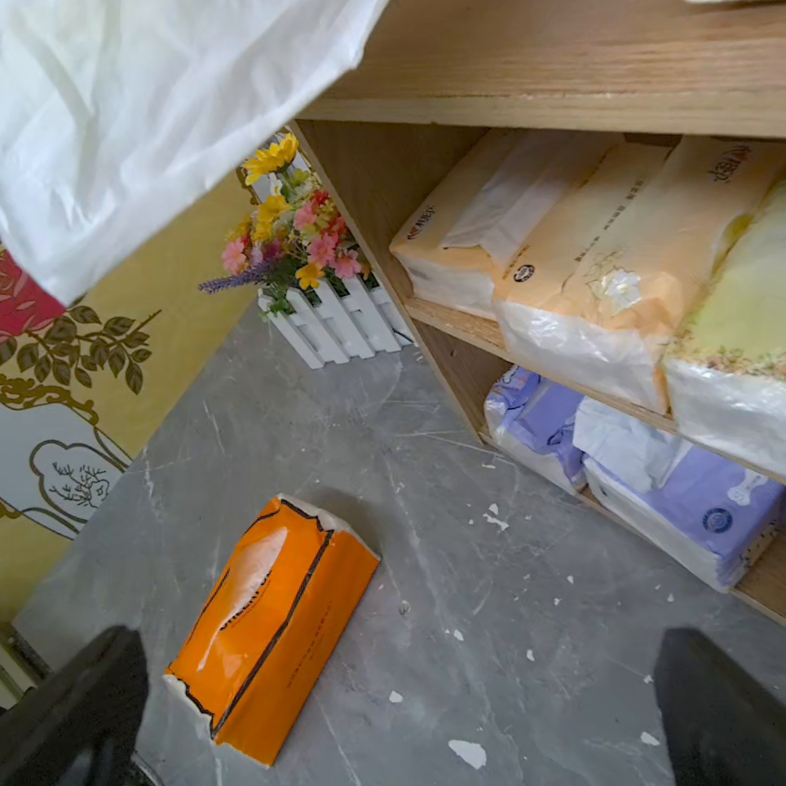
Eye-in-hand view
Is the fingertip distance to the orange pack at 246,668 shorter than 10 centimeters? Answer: no
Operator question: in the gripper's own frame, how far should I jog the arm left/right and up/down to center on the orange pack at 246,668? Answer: 10.1 centimeters left and 26.5 centimeters down
